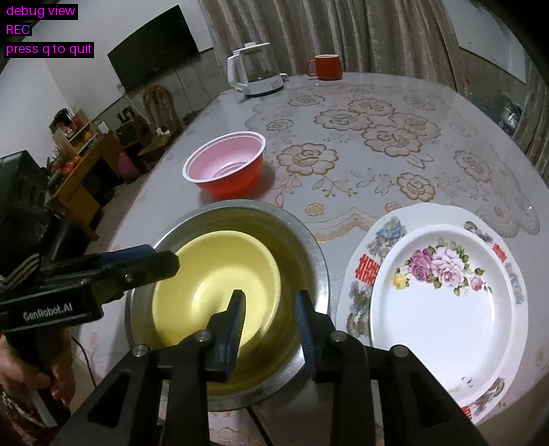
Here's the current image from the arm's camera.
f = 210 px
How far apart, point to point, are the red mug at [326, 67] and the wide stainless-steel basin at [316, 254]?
About 25.1 inches.
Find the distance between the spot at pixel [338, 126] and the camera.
About 12.3 inches.
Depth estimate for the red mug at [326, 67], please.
About 18.2 inches.
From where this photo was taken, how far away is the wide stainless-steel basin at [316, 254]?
About 5.3 inches.
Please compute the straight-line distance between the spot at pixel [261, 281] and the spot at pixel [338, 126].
About 11.8 inches.
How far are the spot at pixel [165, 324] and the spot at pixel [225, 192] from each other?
About 6.2 inches.
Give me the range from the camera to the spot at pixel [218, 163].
About 11.3 inches.
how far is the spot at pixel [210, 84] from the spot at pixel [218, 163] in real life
About 71.2 inches.
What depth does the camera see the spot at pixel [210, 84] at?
About 57.7 inches.
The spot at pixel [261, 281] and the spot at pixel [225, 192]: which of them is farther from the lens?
The spot at pixel [225, 192].
